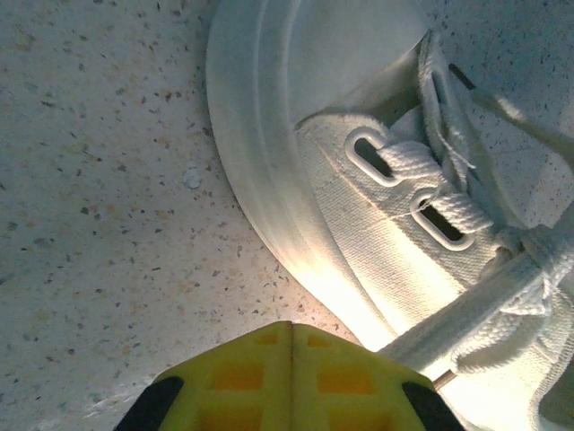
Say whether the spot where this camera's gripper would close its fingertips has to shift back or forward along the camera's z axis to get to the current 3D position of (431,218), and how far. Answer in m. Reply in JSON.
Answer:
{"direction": "forward", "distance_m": 0.026}

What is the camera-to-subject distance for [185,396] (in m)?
0.059

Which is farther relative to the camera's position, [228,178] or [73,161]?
[228,178]

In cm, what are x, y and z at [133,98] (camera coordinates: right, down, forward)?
(-5.7, -4.3, 12.9)

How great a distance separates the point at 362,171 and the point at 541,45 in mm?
219

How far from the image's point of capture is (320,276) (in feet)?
0.450

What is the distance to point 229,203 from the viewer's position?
0.148 meters

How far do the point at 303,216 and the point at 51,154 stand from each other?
8.9cm

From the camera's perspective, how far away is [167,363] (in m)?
0.142

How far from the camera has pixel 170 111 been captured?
13.5cm

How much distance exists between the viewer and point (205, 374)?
0.215ft

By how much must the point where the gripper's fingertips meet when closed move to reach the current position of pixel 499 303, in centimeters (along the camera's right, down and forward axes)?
(5.7, -1.0, 0.2)

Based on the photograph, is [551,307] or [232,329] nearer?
[551,307]

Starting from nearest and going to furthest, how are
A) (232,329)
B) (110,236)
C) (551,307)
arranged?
(551,307)
(110,236)
(232,329)

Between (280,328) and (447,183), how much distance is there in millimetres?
73

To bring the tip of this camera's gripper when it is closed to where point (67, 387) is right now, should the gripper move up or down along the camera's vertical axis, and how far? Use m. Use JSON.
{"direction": "down", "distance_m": 0.029}

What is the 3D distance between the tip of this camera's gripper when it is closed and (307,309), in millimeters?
78

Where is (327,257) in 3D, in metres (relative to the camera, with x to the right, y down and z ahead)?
(0.015, 0.015, 0.126)

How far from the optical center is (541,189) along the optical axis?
0.253m

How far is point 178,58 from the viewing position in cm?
13.5

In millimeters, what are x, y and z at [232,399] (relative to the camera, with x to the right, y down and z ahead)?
(-9, 31, 59)

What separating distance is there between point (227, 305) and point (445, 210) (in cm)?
9.6

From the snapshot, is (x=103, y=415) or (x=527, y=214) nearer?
(x=103, y=415)

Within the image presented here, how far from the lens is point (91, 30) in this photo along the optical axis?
0.121 m

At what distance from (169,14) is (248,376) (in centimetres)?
13.0

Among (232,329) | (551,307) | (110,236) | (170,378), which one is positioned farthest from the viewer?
(232,329)

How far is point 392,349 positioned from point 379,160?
6.1cm
